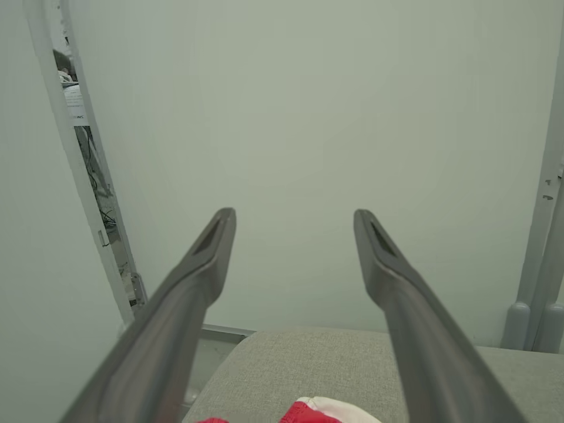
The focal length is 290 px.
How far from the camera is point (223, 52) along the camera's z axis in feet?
1.875

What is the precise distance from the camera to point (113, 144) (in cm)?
73.5

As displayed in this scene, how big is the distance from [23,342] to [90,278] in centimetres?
14.2

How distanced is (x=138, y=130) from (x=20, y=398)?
0.567 metres

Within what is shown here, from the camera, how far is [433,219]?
22.48 inches

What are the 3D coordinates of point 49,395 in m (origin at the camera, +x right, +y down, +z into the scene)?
(-0.414, 0.327, 0.500)

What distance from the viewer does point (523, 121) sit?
1.531 ft

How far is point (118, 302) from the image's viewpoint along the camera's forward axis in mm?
633

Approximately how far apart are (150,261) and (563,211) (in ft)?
3.218

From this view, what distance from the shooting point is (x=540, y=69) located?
0.434 metres

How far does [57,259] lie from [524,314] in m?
0.917

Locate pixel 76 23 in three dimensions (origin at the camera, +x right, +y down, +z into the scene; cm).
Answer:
(-48.1, -43.9, 63.9)

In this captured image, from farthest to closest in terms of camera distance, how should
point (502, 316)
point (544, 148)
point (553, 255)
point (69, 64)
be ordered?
point (69, 64), point (502, 316), point (553, 255), point (544, 148)

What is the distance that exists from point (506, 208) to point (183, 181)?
699 millimetres

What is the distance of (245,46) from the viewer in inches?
21.87

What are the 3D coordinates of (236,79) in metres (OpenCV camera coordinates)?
(-0.094, -0.274, 0.585)

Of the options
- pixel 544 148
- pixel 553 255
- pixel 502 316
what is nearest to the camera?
pixel 544 148

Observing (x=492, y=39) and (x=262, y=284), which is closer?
(x=492, y=39)

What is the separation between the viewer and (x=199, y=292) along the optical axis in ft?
0.255

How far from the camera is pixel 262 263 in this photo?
0.736 meters

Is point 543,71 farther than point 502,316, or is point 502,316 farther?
point 502,316

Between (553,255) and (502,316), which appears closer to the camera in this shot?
(553,255)

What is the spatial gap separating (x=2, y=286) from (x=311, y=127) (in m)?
0.587
